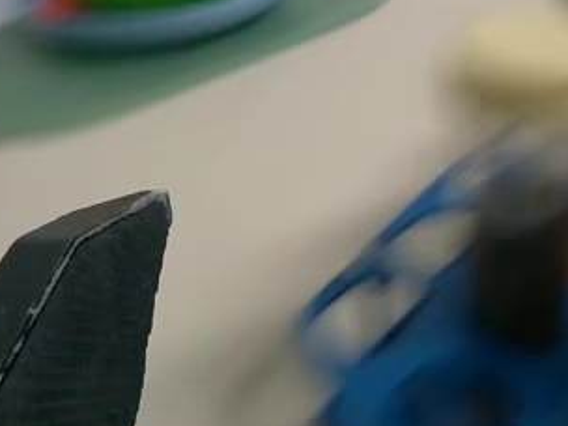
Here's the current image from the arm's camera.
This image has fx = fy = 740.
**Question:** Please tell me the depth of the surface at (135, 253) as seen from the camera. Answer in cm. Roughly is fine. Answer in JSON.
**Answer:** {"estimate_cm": 9}

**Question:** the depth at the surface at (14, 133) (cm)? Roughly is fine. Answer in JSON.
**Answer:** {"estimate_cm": 43}

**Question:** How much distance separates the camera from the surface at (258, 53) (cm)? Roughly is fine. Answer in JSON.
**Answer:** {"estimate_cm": 48}

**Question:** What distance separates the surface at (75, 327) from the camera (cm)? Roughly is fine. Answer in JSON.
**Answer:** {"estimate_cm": 7}

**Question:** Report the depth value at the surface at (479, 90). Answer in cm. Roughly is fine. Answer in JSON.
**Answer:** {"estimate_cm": 15}

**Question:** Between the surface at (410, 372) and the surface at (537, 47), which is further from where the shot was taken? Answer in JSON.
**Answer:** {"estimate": "surface at (410, 372)"}

